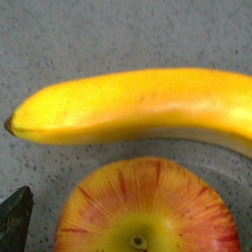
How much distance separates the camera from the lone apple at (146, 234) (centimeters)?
8.1 cm.
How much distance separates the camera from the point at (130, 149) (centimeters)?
16.1 cm.
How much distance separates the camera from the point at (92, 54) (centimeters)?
19.3 cm.
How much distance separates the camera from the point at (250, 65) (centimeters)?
18.7 cm.
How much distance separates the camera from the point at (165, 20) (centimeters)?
20.8 cm.
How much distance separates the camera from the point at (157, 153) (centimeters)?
16.0 cm.
